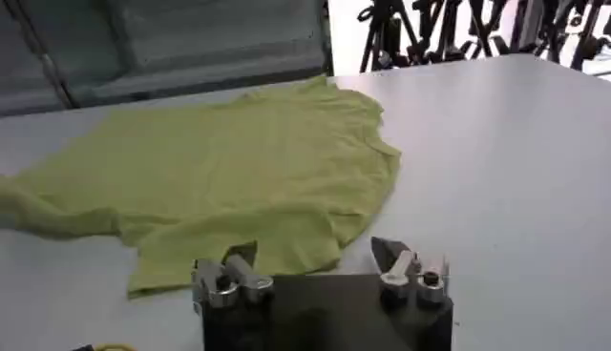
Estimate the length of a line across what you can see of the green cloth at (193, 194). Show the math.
True span ~ 41.1 cm
Endpoints: (14, 223), (398, 161)
Apparent span = sqrt((398 - 14)**2 + (223 - 161)**2) = 389 px
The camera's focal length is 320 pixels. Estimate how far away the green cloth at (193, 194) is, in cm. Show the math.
Depth = focal length * true span / apparent span = 320 * 41.1 / 389 = 33.8 cm
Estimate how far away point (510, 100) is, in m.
0.44
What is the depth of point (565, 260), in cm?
21.0
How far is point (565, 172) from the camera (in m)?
0.29
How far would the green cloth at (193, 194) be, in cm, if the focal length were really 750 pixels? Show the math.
Depth = focal length * true span / apparent span = 750 * 41.1 / 389 = 79.2 cm
